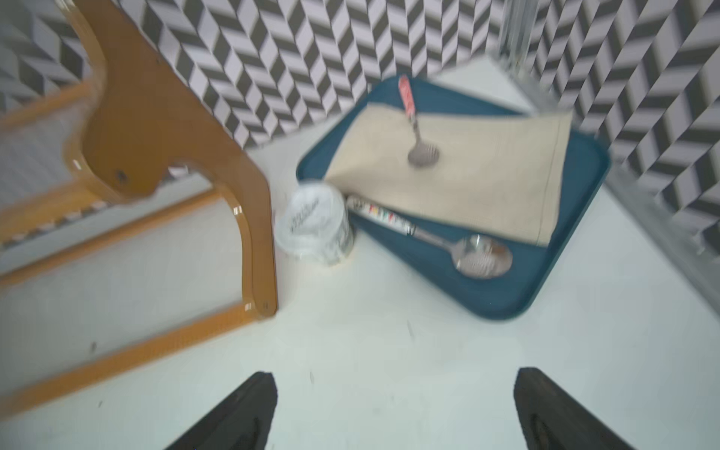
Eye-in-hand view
Which thirds line could the dark blue tray at [507, 296] reach without crossing the centre of the frame: left or right? Answer in JSON.
Answer: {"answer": "right"}
From the camera's view, is it false that the white cup is to the left of the gripper? Answer in JSON.
Answer: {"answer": "no"}
